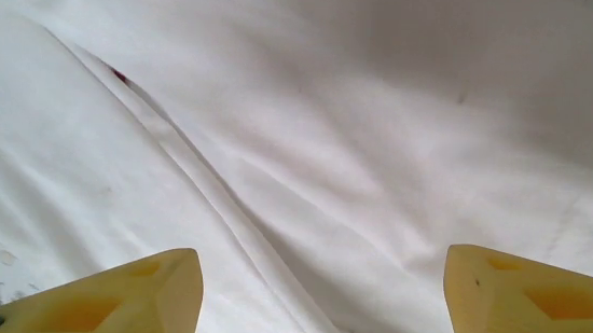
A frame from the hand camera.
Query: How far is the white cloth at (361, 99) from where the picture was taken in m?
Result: roughly 0.146 m
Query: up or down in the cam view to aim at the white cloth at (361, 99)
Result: up
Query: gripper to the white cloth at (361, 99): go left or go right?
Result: right
